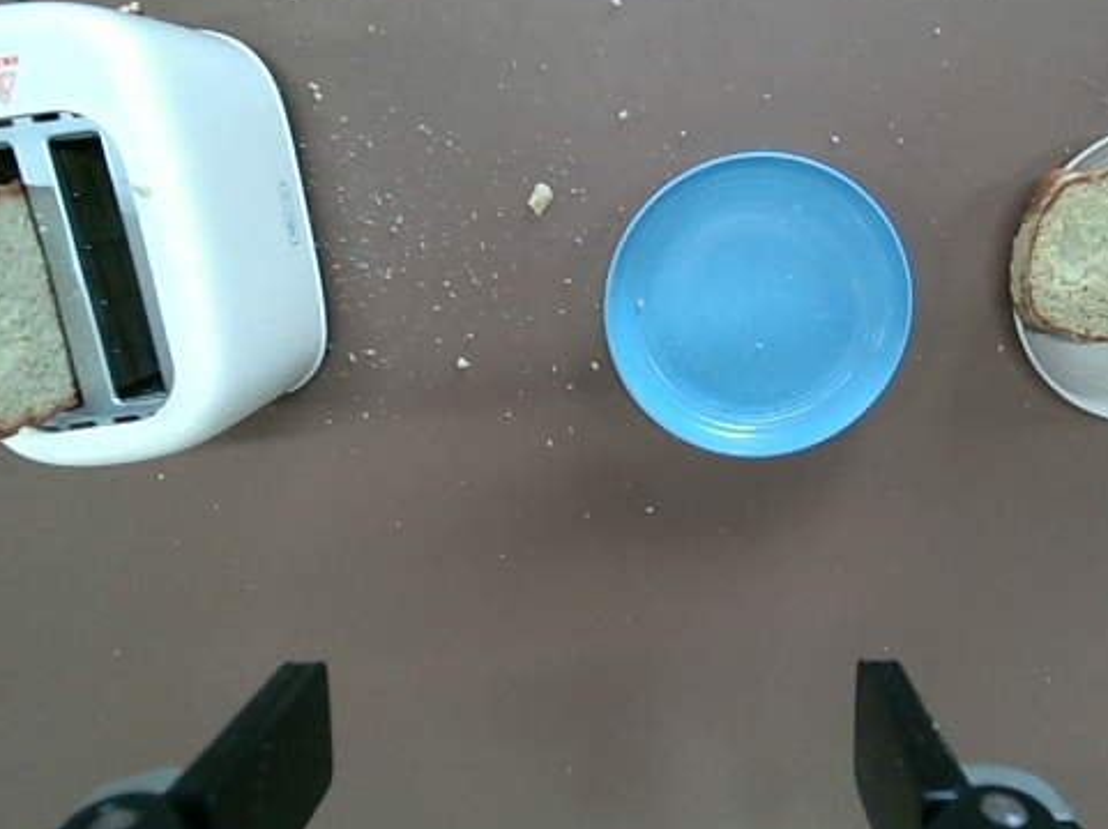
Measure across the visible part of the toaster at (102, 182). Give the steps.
Physical span ≈ 21.6 cm
Endpoints: (65, 2), (159, 455)
Apparent span = √((159 − 65)² + (455 − 2)²) = 463 px
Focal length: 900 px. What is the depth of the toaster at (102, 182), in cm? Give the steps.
Depth = focal length × physical span ÷ apparent span = 900 × 21.6 ÷ 463 = 42.0 cm
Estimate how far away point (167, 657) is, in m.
0.642
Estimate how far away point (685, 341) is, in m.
0.594
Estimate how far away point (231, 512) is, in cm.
61.9
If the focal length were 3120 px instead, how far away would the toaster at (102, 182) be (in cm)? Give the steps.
Depth = focal length × physical span ÷ apparent span = 3120 × 21.6 ÷ 463 = 145.6 cm
